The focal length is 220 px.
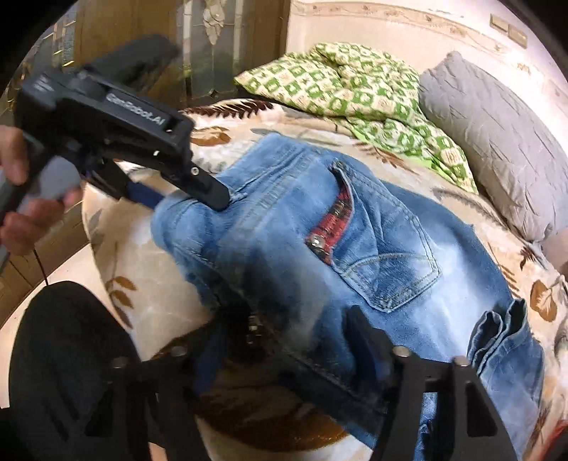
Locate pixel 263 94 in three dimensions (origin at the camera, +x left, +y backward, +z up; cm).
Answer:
(6.2, -46.4, 40.6)

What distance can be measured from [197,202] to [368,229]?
0.119 m

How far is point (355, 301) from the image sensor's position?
12.5 centimetres

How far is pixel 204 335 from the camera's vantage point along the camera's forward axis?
82 mm

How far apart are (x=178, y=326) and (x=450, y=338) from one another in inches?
8.25

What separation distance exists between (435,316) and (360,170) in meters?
0.148

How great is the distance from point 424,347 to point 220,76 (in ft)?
3.691

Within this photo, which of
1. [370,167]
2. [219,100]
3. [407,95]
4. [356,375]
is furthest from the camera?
[219,100]

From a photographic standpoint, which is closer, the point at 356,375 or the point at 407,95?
the point at 356,375

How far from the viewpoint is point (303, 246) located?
4.93 inches

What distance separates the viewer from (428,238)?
0.167m

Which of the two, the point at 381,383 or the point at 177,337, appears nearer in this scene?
the point at 381,383

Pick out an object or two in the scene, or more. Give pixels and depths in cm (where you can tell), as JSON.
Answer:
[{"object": "jeans", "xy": [372, 248], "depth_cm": 14.6}, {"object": "bed", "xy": [227, 116], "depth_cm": 41.9}, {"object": "grey pillow", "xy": [497, 141]}]

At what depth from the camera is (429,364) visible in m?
0.065

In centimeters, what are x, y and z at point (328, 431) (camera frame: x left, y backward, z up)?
(-2.6, -10.1, -11.6)

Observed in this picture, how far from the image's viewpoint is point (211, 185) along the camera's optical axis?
0.419 ft

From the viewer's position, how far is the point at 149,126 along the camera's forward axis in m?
0.076

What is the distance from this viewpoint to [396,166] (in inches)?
13.78
